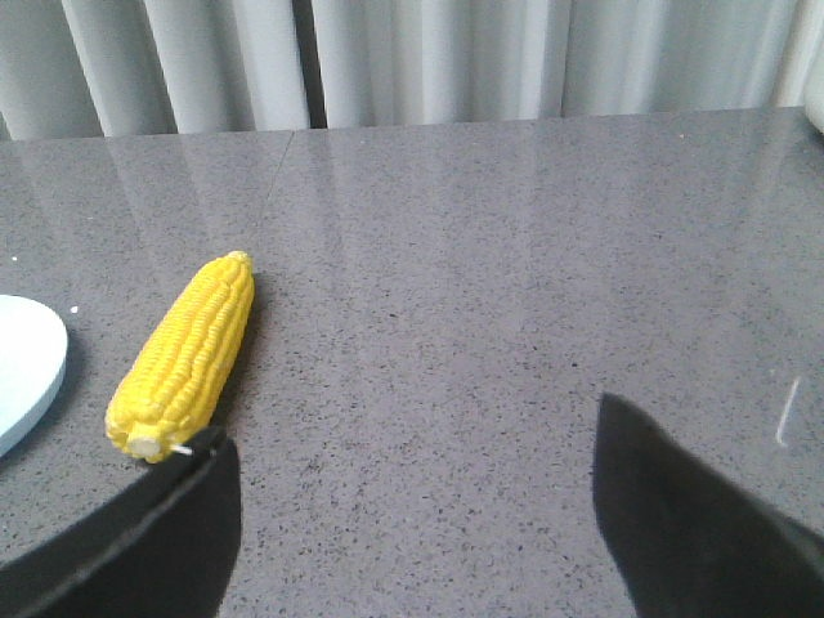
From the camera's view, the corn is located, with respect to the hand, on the left.
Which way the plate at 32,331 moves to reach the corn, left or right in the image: right.
